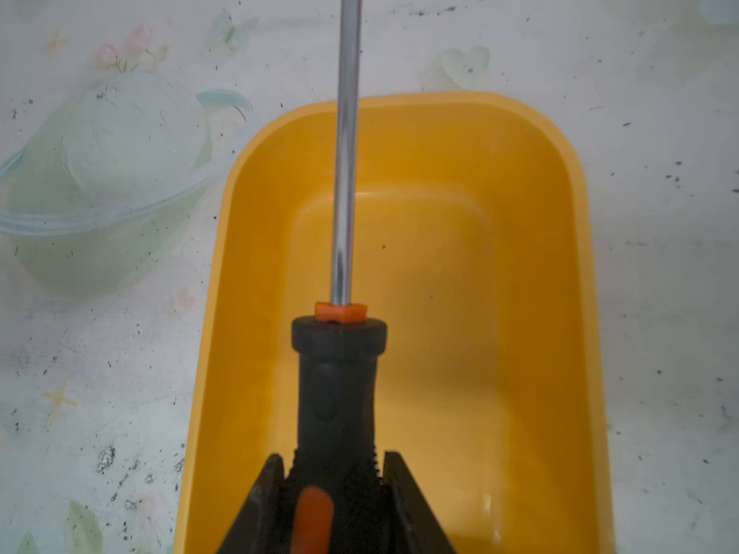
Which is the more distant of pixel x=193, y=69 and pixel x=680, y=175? pixel x=193, y=69
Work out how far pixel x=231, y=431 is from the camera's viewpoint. 151 millimetres
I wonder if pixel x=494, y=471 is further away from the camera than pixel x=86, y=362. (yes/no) no
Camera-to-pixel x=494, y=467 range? 176 millimetres
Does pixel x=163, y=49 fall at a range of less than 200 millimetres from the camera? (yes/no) no
